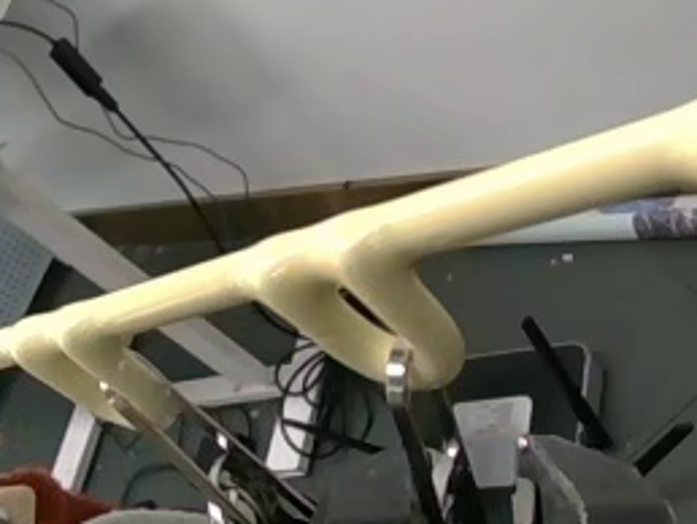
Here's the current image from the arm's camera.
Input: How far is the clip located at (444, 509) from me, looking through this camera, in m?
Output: roughly 0.087 metres
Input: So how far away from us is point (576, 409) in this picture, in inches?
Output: roughly 40.6 inches
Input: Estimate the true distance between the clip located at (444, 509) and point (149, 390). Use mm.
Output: roughly 36 millimetres
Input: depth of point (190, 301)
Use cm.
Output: roughly 10.5 centimetres
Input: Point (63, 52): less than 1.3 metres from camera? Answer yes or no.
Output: yes
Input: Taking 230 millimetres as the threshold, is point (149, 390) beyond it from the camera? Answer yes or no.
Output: no
